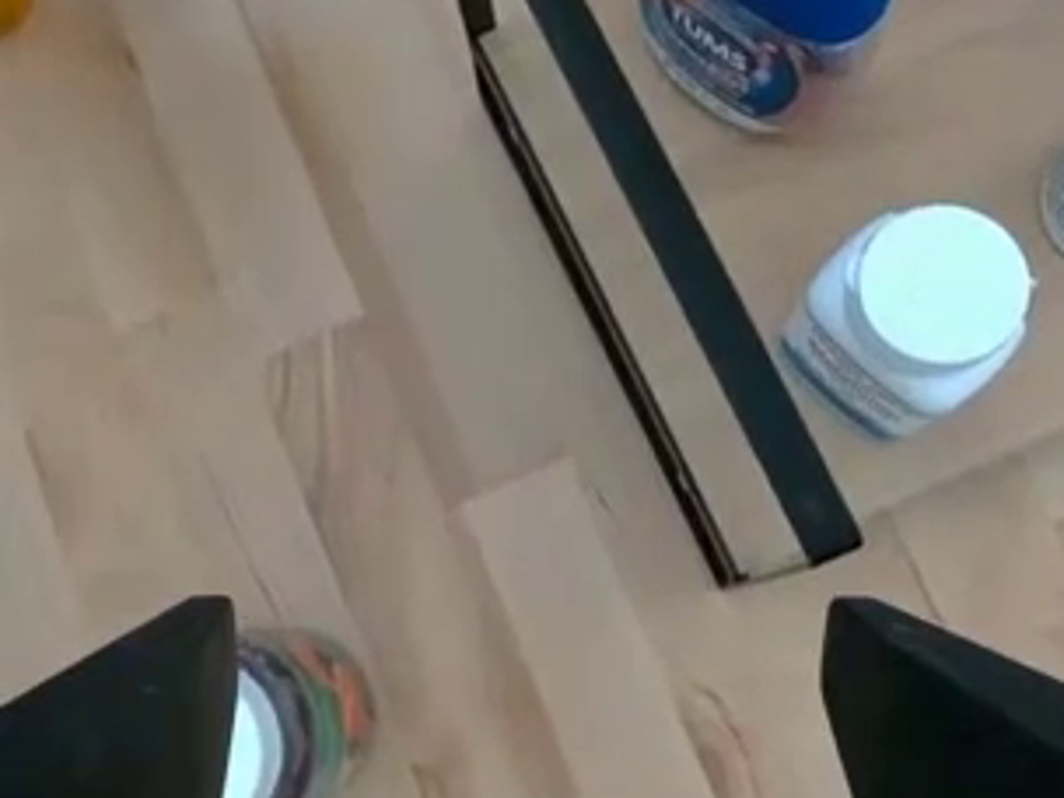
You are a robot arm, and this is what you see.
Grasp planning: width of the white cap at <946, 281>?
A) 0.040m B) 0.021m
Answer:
A)
